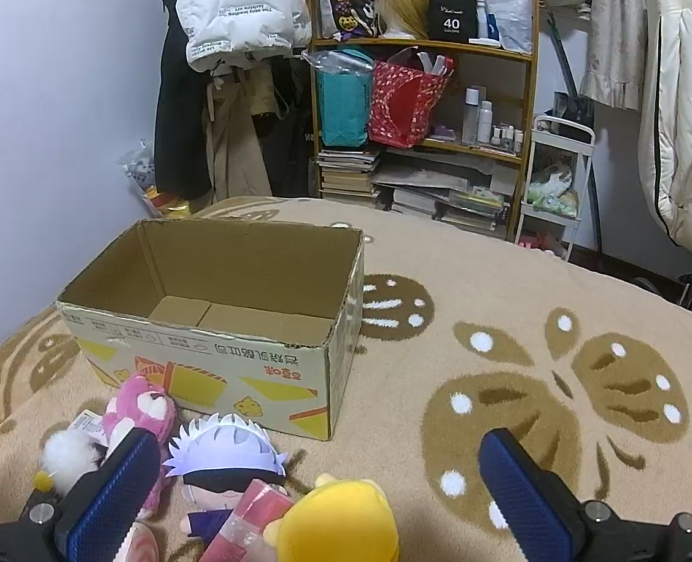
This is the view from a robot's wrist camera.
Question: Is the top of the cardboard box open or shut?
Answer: The top of the cardboard box is open.

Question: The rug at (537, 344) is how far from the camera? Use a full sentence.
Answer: Relative to the camera, the rug at (537, 344) sits at a depth of 371 millimeters.

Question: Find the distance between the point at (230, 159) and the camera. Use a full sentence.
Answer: The camera is separated from the point at (230, 159) by 1228 millimeters.

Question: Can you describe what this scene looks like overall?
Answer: This is a cluttered room with a soft beige surface patterned with brown butterflies and white spots. A cardboard box and a group of plush toys sit on it. Behind are hanging clothes, a wooden shelf packed with bags, bottles and papers, and a small white rack.

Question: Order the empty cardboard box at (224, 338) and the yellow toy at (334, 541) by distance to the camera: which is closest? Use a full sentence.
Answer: From the camera's viewpoint, the closer of the empty cardboard box at (224, 338) and the yellow toy at (334, 541) is the yellow toy.

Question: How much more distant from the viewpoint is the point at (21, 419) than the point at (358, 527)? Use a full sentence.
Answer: Along the optical axis, the point at (21, 419) is offset behind the point at (358, 527) by 87 millimeters.

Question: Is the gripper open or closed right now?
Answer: The gripper is open, with its two blue-padded fingers spread wide apart.

